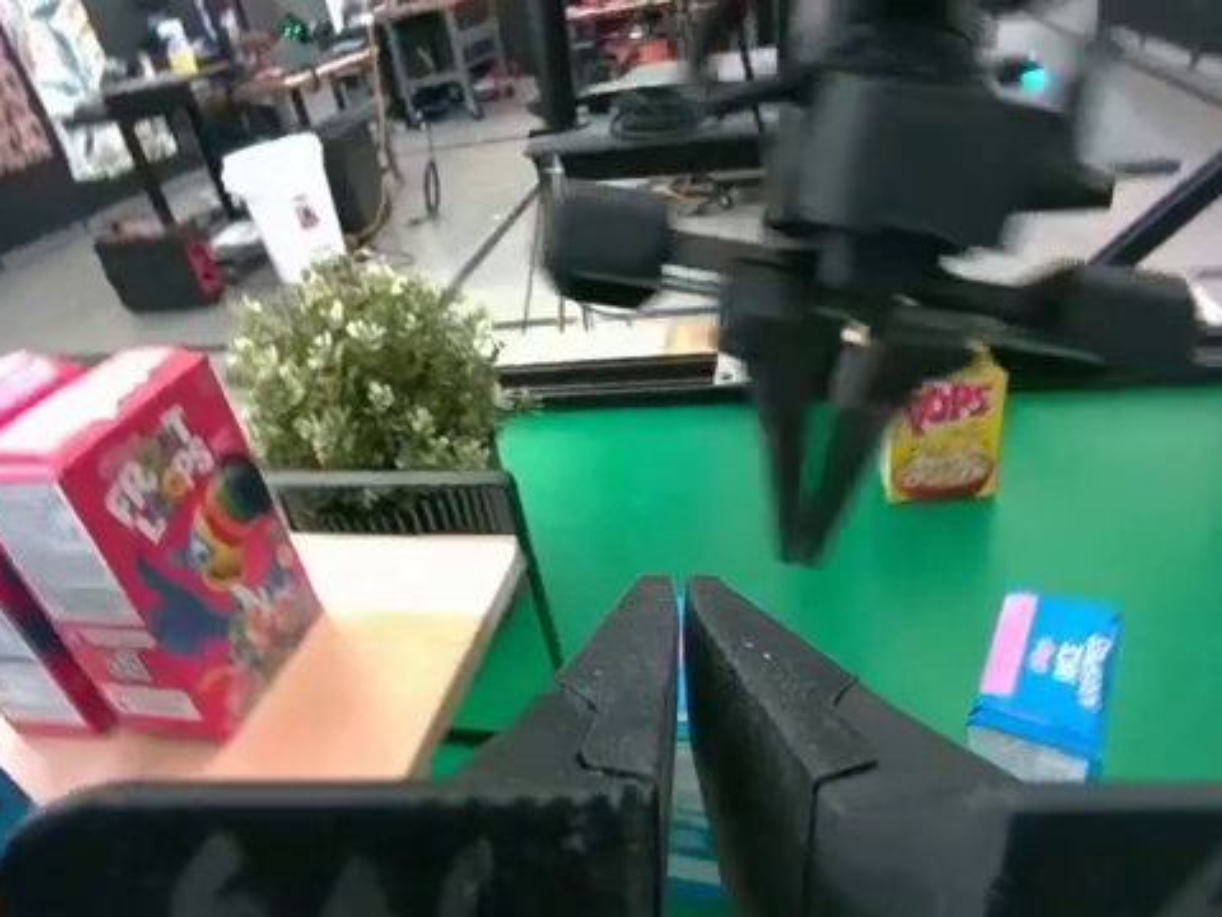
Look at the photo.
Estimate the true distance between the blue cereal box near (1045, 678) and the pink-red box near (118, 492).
311 millimeters

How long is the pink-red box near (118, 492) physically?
124 millimeters

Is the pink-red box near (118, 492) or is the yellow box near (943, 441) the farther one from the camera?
the yellow box

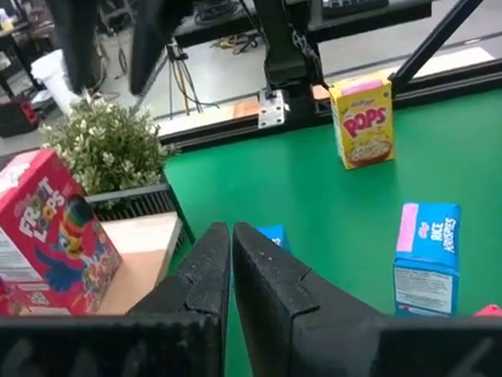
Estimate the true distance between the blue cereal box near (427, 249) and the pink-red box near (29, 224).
285 millimeters

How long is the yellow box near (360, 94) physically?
127 millimeters

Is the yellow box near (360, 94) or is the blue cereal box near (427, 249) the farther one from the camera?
the yellow box

